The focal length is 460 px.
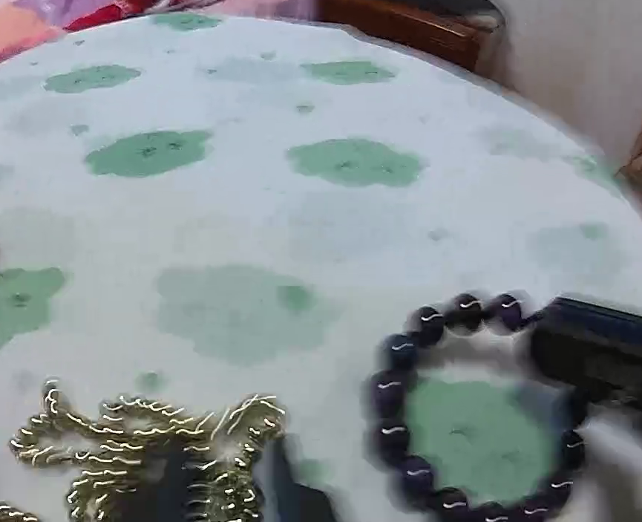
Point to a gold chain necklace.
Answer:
(135, 459)

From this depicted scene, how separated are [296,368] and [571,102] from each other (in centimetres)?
170.7

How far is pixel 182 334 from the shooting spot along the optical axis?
145mm

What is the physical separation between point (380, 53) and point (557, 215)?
20.6cm

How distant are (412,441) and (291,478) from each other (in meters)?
0.048

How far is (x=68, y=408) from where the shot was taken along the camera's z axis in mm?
117

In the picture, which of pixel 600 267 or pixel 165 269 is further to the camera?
pixel 600 267

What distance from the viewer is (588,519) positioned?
11.5 centimetres

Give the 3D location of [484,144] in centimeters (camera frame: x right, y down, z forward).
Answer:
(10.5, -7.5, 27.1)

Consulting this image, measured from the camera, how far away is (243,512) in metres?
0.105

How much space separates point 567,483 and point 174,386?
0.131m

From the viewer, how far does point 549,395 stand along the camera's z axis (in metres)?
0.150

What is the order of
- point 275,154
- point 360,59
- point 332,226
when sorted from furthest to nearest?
1. point 360,59
2. point 275,154
3. point 332,226

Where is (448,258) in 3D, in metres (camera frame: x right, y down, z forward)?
(0.055, -0.002, 0.192)

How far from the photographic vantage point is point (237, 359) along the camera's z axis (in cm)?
14.2

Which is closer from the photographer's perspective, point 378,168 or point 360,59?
point 378,168

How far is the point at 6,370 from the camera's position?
122 mm

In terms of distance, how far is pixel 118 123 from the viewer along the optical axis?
0.781 ft
